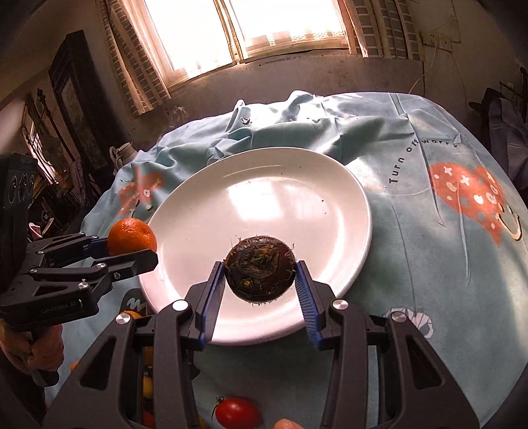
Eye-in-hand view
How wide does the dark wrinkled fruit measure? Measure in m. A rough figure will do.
0.04m.
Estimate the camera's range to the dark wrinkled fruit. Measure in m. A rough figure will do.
0.11m.
